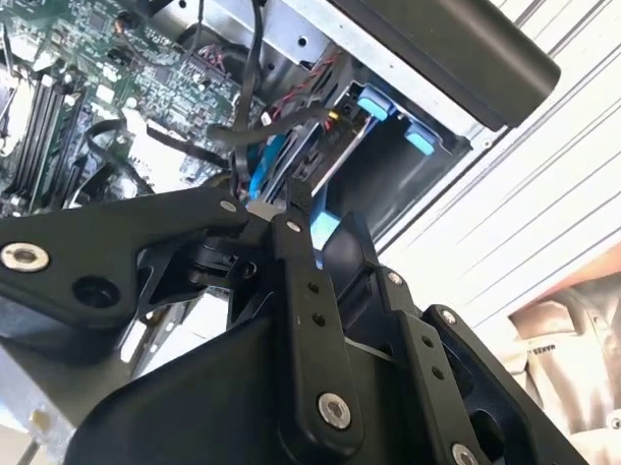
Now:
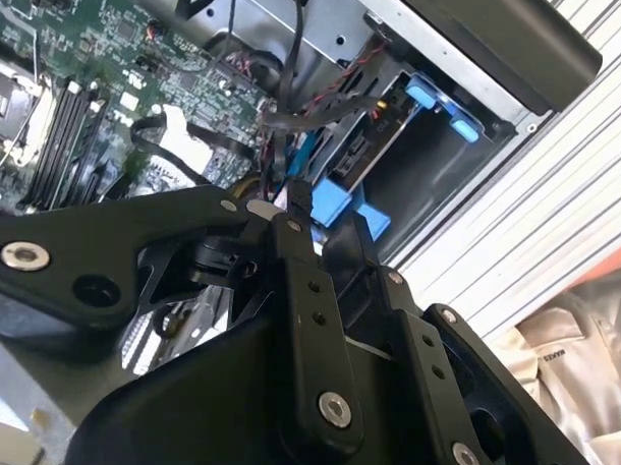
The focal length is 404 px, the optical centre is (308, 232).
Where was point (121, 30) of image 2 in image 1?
[92, 21]
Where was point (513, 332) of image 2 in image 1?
[504, 324]
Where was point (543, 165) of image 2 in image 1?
[531, 163]
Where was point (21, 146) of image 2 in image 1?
[3, 136]
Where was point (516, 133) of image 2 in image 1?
[471, 148]
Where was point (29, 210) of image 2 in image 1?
[13, 199]
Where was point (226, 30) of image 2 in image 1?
[197, 23]
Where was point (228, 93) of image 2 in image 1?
[202, 87]
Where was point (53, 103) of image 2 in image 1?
[30, 94]
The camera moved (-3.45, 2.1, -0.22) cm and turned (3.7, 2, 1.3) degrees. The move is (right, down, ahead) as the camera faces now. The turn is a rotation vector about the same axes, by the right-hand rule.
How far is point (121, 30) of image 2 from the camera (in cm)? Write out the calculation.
Match in image 1: (92, 21)
Lens distortion: small
With the camera's turn undone = (92, 21) rotated by (-3.7, -2, -1.3) degrees = (76, 54)
Parallax in x = 76 - 121 = -45 px
Pixels from centre = 76 - 308 = -232 px
Depth = (focal length * move right - pixels from centre * move ahead) / parallax = (404 * (-3.45) - (-232) * (-0.22)) / (-45) = (-1393.8 - 51.04) / (-45) = -1444.84 / (-45) = 32.1 cm
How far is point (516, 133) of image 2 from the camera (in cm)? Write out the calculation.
Match in image 1: (471, 148)
Lens distortion: small
With the camera's turn undone = (471, 148) rotated by (-3.7, -2, -1.3) degrees = (451, 172)
Parallax in x = 451 - 516 = -65 px
Pixels from centre = 451 - 308 = 143 px
Depth = (focal length * move right - pixels from centre * move ahead) / parallax = (404 * (-3.45) - 143 * (-0.22)) / (-65) = (-1393.8 - (-31.46)) / (-65) = -1362.34 / (-65) = 21.0 cm
